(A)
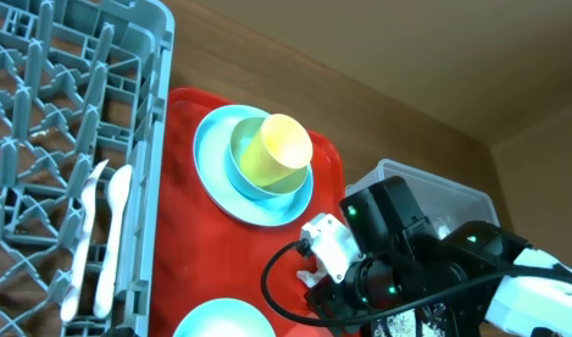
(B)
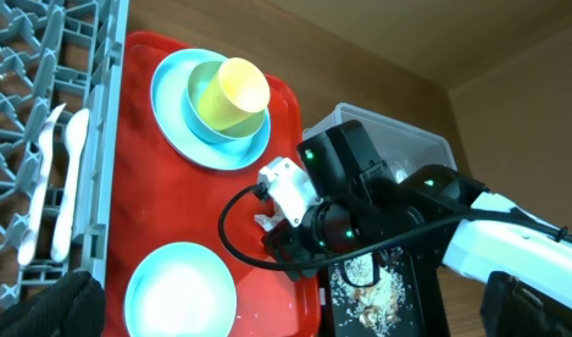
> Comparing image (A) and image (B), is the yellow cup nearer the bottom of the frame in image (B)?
no
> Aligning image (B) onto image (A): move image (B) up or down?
down
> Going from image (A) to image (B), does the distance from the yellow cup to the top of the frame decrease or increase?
decrease
